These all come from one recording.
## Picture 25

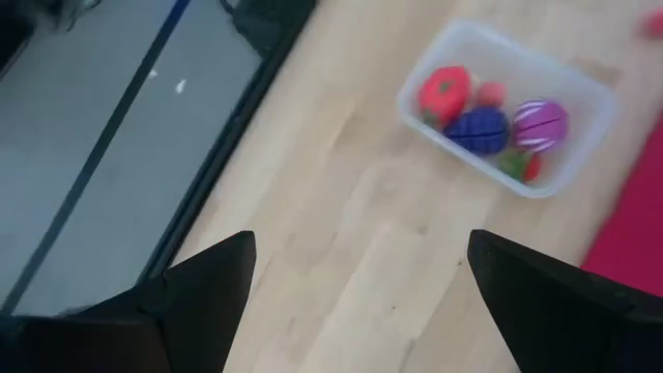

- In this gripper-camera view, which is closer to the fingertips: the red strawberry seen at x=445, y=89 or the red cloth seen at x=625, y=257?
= red strawberry
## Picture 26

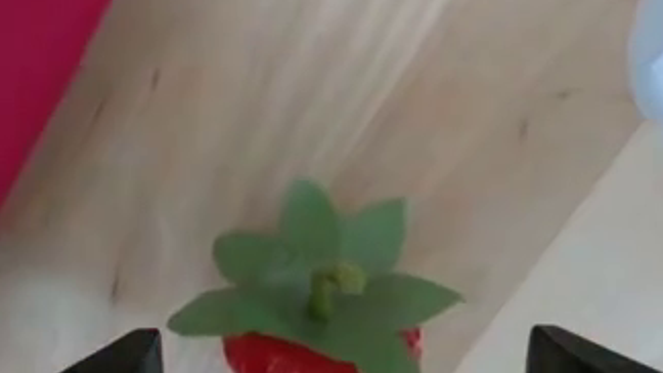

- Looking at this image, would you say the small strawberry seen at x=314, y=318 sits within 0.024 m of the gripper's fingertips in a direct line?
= yes
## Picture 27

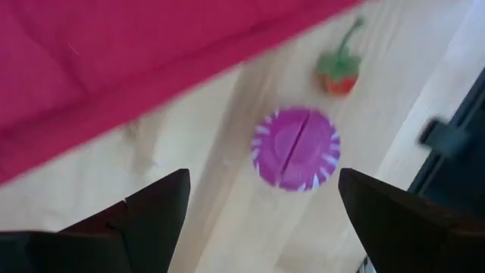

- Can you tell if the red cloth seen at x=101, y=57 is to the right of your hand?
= no
